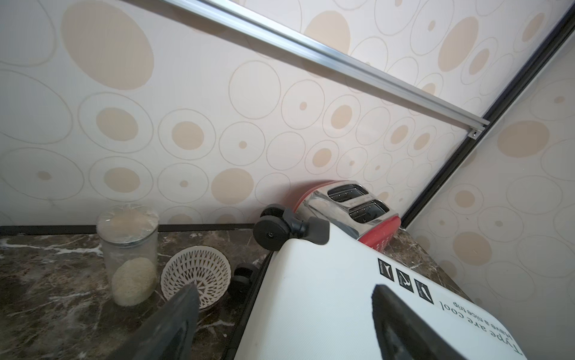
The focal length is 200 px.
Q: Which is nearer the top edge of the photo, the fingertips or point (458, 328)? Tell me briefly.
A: The fingertips are closer to the top edge than point (458, 328).
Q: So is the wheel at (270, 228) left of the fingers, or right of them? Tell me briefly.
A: Easy: left.
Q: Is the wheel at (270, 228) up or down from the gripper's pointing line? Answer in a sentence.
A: Shift down.
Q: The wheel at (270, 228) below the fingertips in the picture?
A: No.
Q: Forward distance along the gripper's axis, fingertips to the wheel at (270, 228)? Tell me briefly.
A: 17.3 centimetres more.
